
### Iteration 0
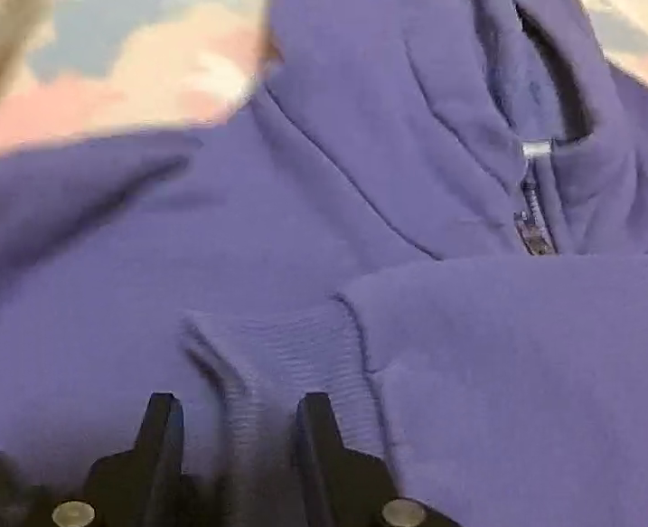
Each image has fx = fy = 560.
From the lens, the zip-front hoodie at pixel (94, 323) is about 13.3 centimetres away.
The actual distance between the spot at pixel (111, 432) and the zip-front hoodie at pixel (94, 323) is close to 3.0 centimetres.
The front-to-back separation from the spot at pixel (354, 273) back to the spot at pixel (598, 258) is 2.6 centimetres.
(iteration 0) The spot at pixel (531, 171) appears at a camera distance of 20.5 centimetres.

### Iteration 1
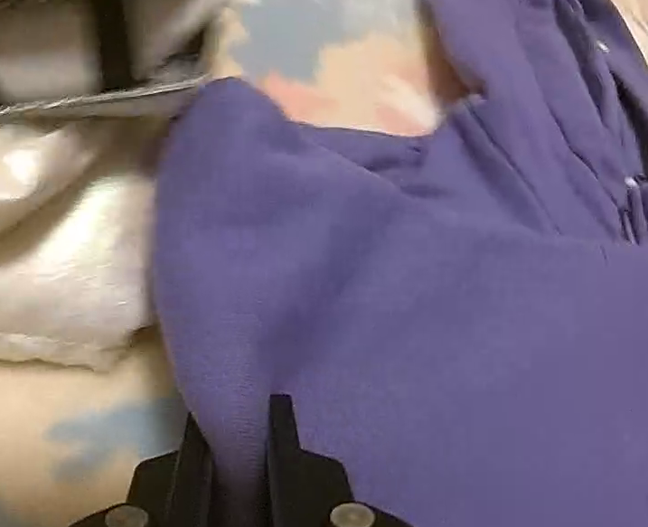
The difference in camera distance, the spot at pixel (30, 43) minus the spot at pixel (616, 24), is -25.1 centimetres.
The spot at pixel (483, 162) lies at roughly 24.1 centimetres from the camera.

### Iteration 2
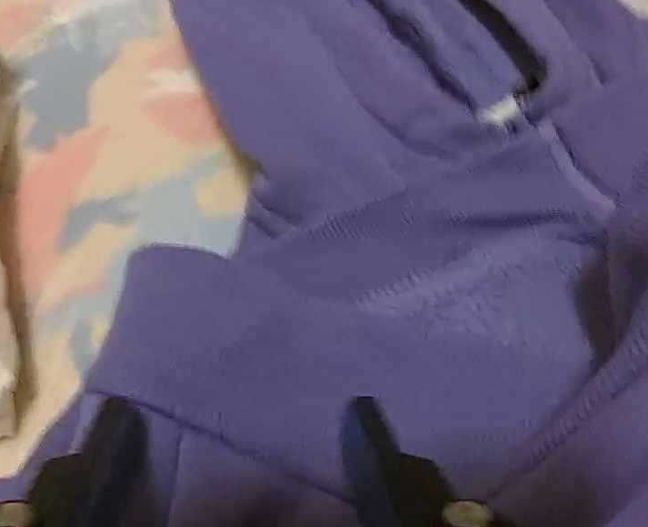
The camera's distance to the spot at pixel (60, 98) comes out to 30.9 centimetres.
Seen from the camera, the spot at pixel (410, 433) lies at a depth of 16.1 centimetres.

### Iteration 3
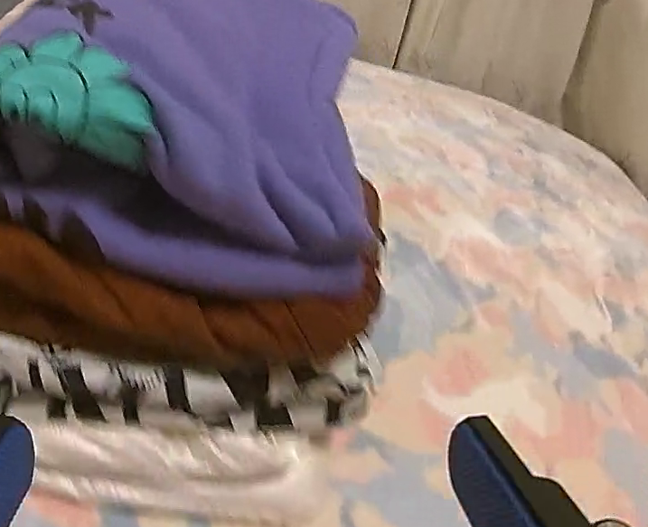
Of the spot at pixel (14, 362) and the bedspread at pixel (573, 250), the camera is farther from the bedspread at pixel (573, 250).
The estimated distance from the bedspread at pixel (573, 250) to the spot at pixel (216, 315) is 85.7 centimetres.
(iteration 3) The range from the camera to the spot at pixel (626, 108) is 148.7 centimetres.
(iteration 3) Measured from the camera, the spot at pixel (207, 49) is 28.2 centimetres away.
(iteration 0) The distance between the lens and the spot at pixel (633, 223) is 20.6 centimetres.
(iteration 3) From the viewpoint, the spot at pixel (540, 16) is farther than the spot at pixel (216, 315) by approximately 113.7 centimetres.
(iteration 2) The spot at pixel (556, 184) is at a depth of 19.7 centimetres.
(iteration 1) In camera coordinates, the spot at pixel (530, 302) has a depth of 18.9 centimetres.
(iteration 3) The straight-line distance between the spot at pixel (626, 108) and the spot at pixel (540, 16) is 38.6 centimetres.
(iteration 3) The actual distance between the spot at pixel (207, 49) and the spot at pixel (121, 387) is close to 19.7 centimetres.
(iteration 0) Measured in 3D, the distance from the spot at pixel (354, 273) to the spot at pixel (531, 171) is 9.4 centimetres.
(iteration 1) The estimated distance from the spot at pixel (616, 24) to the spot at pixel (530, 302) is 30.3 centimetres.
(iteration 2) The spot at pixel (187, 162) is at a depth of 26.6 centimetres.
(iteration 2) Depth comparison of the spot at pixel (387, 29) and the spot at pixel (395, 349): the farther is the spot at pixel (387, 29).
